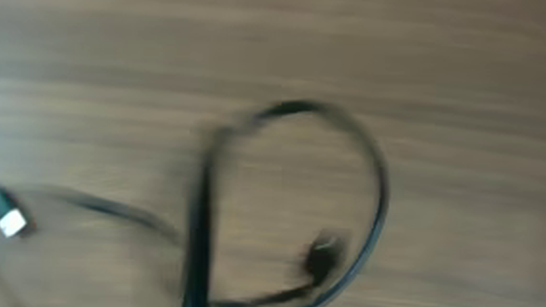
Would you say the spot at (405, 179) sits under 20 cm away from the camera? no
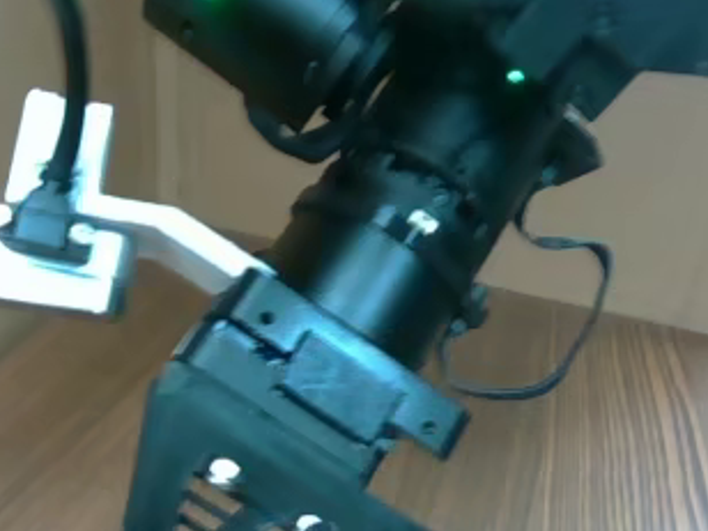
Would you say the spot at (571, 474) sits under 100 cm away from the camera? yes
